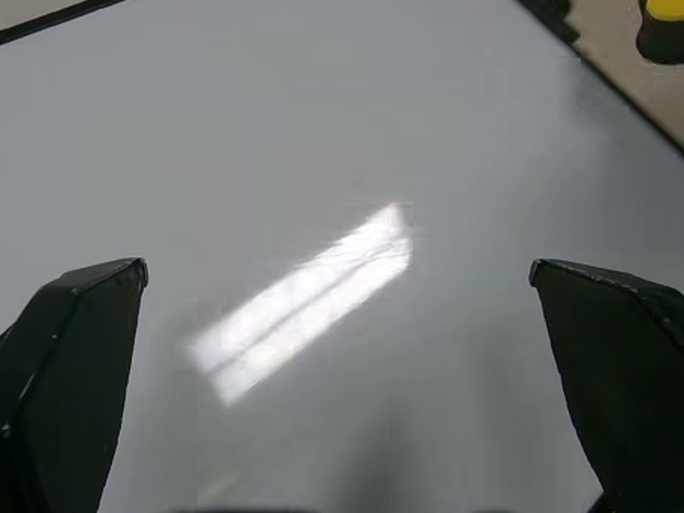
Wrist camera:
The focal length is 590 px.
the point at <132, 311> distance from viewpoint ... 9.6 cm
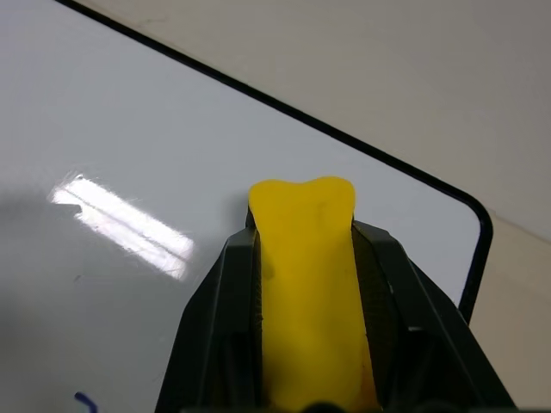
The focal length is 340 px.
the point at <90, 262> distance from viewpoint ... 11.2 cm
